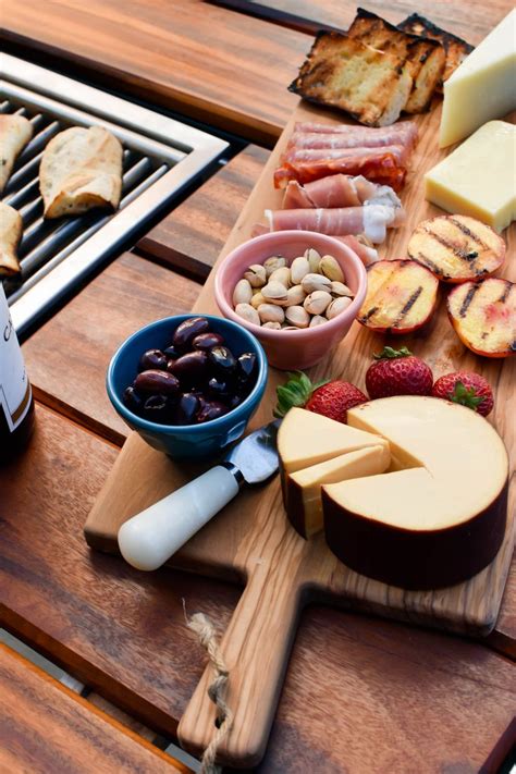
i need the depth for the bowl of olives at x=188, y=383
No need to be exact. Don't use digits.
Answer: seven hundred thirty-five millimetres
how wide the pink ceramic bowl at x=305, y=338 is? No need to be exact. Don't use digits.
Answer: eighty-four millimetres
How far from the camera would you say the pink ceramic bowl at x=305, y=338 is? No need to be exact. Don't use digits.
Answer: seven hundred ninety-two millimetres
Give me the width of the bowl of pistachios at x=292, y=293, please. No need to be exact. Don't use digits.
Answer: ninety-one millimetres
